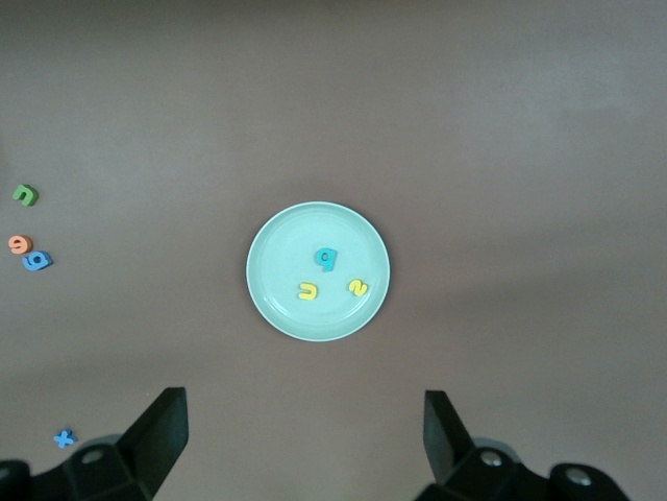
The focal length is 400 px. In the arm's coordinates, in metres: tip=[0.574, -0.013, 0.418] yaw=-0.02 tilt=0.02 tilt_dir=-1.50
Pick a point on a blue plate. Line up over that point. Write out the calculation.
Blue plate: pixel (318, 260)
Spot straight below the gripper: (325, 253)
Error right in the image ~ -0.010 m
Error up in the image ~ -0.009 m
Image right, in the arm's axes = (cos(yaw), sin(yaw)) = (cos(-0.02), sin(-0.02)) = (1.000, -0.020)
Image up, in the arm's axes = (-sin(yaw), cos(yaw)) = (0.020, 1.000)
Move = error right * image right + error up * image up = -0.010 * (1.000, -0.020) + (-0.009) * (0.020, 1.000) = (-0.010, -0.009) m
Target = tip + move = (0.574, -0.013) + (-0.010, -0.009) = (0.564, -0.022) m
Distance to move = sqrt((-0.010)**2 + (-0.009)**2) = 0.013 m
Lined up before moving (within 0.02 m)? 0.013 < 0.02, so yes
